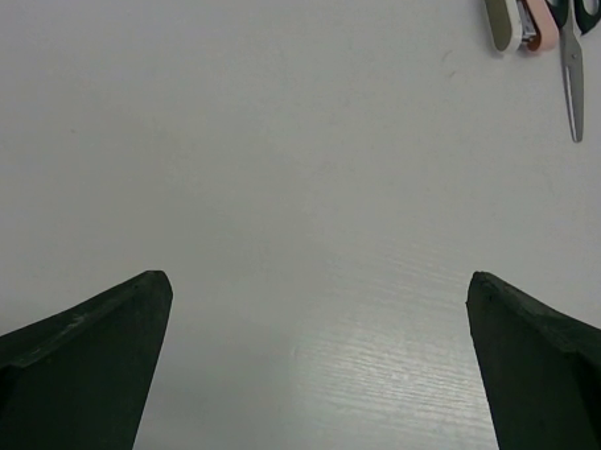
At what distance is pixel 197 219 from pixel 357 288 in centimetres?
10.4

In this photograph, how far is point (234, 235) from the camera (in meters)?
0.310

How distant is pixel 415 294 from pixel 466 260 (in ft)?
0.140

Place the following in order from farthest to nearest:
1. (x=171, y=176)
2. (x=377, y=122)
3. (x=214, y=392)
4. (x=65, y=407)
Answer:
(x=377, y=122) → (x=171, y=176) → (x=214, y=392) → (x=65, y=407)

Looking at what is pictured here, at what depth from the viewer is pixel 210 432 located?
0.277 metres

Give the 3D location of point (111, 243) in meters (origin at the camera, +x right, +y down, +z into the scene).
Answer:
(-0.106, 0.010, 0.300)

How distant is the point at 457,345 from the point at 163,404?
172 mm

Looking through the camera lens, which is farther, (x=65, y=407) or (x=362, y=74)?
(x=362, y=74)

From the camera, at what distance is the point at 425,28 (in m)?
0.374

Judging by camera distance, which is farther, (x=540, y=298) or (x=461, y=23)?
(x=461, y=23)

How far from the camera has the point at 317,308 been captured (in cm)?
30.4

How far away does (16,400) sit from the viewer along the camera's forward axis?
0.083 meters

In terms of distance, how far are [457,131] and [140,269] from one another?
226 millimetres

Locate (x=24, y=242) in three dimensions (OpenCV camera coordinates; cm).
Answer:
(-15.2, 0.9, 29.4)

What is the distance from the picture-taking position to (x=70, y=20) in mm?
337

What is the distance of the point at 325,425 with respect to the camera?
28.5cm

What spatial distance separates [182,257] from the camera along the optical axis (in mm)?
302

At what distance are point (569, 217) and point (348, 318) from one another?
0.574 feet

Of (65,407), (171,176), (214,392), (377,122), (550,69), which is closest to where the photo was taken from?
(65,407)

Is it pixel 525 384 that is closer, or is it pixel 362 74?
pixel 525 384

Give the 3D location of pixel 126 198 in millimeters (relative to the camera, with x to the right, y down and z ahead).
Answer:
(-101, -15, 308)

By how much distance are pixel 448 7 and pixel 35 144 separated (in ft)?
0.987

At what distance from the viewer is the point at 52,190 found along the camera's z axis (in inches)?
11.98
